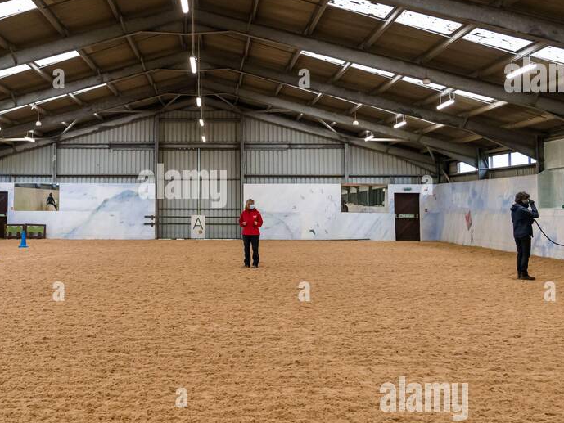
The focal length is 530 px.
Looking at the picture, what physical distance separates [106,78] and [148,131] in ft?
26.9

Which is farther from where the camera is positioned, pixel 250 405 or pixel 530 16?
pixel 530 16

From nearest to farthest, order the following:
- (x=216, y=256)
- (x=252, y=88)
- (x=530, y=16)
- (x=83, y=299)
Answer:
(x=83, y=299), (x=530, y=16), (x=216, y=256), (x=252, y=88)

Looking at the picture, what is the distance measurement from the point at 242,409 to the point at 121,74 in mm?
20554

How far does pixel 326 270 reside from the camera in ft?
46.8

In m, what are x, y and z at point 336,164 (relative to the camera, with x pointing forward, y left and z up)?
(31.24, -2.87, 2.68)

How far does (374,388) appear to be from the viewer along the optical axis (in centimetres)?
448

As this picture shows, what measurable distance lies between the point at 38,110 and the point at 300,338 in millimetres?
22904

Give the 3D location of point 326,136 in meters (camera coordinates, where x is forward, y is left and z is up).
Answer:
(30.79, -2.29, 4.21)

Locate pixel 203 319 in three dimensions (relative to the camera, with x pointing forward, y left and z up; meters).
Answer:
(7.17, 1.09, -1.49)

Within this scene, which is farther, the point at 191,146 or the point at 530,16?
the point at 191,146

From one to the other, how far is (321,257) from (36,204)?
700 inches

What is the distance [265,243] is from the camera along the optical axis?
86.5ft

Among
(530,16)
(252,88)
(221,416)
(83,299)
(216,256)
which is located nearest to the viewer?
(221,416)

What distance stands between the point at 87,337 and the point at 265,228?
23.9 meters

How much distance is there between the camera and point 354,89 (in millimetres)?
22925

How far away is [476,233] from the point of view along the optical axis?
85.6 feet

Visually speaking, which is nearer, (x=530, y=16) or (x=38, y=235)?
(x=530, y=16)

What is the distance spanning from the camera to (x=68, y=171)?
2901cm

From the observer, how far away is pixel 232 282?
439 inches

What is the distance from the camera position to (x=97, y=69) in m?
21.4

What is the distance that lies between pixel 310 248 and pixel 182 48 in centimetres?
1004

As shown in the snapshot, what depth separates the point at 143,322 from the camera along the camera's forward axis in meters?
6.79
